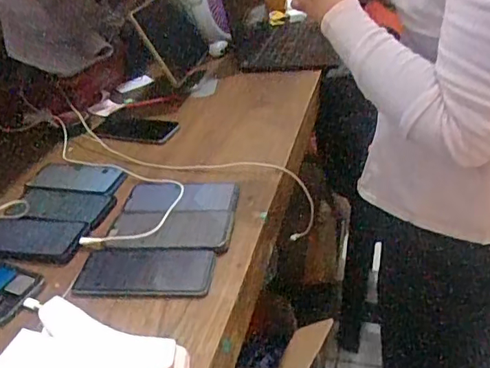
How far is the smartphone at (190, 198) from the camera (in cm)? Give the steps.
Opposite edges: (128, 198), (238, 196)
Real span across the view ~ 15.8 cm
Span in the image = sqrt((238 - 128)**2 + (198 - 196)**2) = 110 px
Focal length ~ 520 px
Distance from the camera = focal length * real span / span in the image = 520 * 15.8 / 110 = 74.7 cm
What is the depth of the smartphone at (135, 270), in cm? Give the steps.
Opposite edges: (79, 272), (212, 274)
Real span across the view ~ 16.1 cm
Span in the image = sqrt((212 - 79)**2 + (274 - 272)**2) = 133 px
Distance from the camera = focal length * real span / span in the image = 520 * 16.1 / 133 = 62.9 cm
